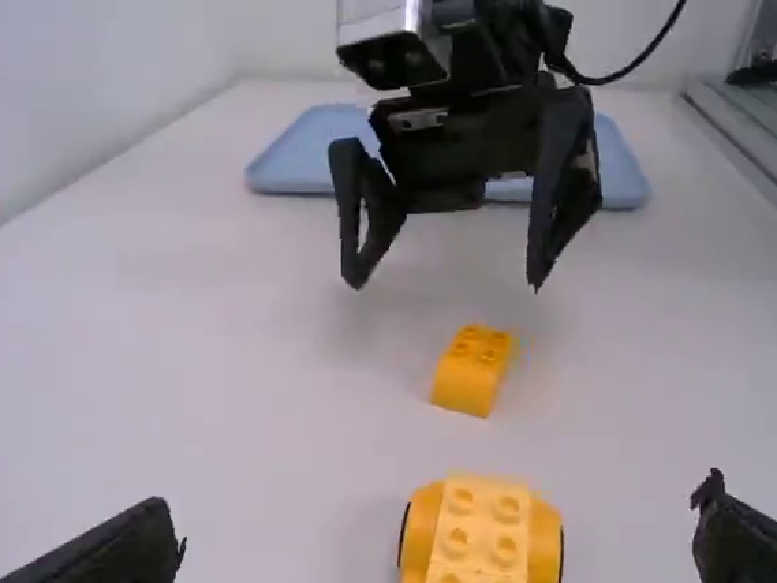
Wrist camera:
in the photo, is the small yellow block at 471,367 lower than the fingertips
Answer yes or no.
No.

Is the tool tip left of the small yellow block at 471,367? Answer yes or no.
Yes

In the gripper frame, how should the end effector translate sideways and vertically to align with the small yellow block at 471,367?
Move 0.019 m to the right and 0.065 m down.

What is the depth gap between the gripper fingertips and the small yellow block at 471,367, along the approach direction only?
Roughly 0.169 m ahead of the tips.

